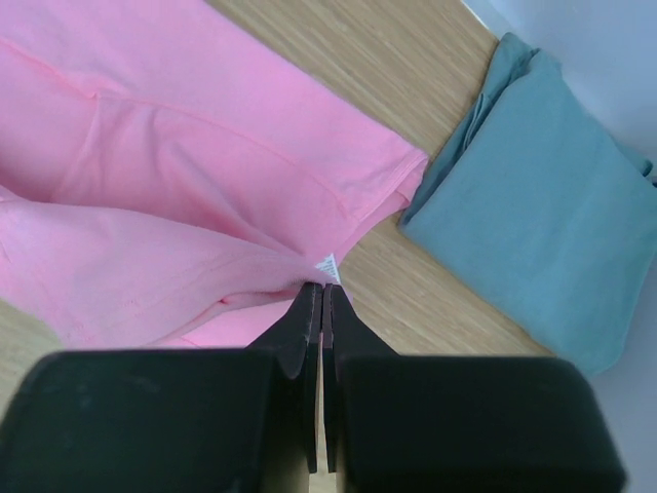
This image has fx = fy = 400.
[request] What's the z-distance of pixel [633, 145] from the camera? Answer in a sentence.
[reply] Pixel [633, 145] is at a depth of 45.8 cm.
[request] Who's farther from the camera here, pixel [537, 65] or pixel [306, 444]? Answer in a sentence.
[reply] Between pixel [537, 65] and pixel [306, 444], the object deeper in the scene is pixel [537, 65].
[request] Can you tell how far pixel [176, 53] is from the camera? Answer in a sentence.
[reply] The distance from the camera to pixel [176, 53] is 29.3 cm.
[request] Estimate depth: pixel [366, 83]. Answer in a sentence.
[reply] In camera coordinates, pixel [366, 83] has a depth of 34.4 cm.
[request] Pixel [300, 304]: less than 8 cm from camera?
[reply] no
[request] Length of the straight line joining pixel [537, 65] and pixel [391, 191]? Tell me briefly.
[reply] Straight-line distance, pixel [537, 65] to pixel [391, 191]: 18.4 cm.
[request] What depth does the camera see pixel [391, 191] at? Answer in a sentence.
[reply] Pixel [391, 191] is at a depth of 33.3 cm.
